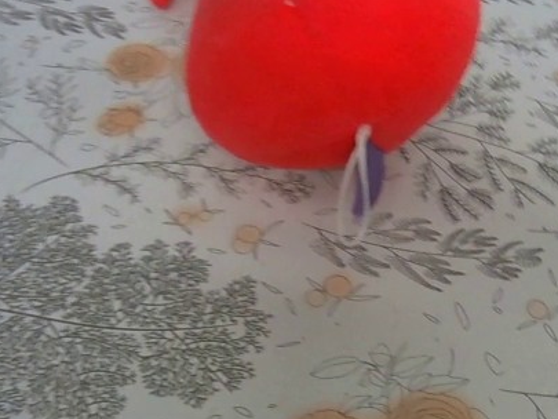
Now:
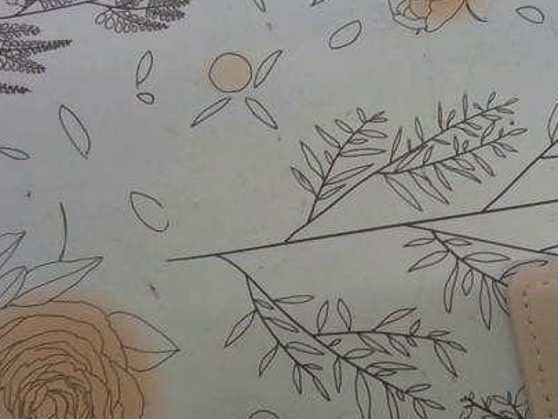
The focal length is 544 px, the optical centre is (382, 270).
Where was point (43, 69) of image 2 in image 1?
[450, 283]
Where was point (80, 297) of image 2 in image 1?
[456, 395]
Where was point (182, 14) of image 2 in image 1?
[517, 276]
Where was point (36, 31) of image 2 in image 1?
[448, 264]
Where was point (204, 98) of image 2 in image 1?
[524, 318]
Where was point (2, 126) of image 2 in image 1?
[427, 303]
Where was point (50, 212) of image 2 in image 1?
[446, 351]
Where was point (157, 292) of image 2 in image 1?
[493, 404]
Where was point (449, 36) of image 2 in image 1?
out of view
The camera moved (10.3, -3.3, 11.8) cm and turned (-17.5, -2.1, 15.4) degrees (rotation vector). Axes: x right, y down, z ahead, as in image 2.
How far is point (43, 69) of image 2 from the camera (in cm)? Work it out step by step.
In image 1: (450, 283)
Lens distortion: small
With the camera's turn undone = (450, 283) rotated by (17.5, 2.1, -15.4) degrees = (452, 92)
Disparity in x = 452 - 43 = 409 px
Pixels from centre = 452 - 382 = 70 px
Depth = (focal length * move right - pixels from centre * move ahead) / disparity = (544 * 10.3 - 70 * 11.8) / 409 = (5603.2 - 826) / 409 = 4777.2 / 409 = 11.7 cm
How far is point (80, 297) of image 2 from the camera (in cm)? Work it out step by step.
In image 1: (456, 395)
Lens distortion: small
With the camera's turn undone = (456, 395) rotated by (17.5, 2.1, -15.4) degrees = (483, 202)
Disparity in x = 483 - 80 = 403 px
Pixels from centre = 483 - 382 = 101 px
Depth = (focal length * move right - pixels from centre * move ahead) / disparity = (544 * 10.3 - 101 * 11.8) / 403 = (5603.2 - 1191.8) / 403 = 4411.4 / 403 = 10.9 cm
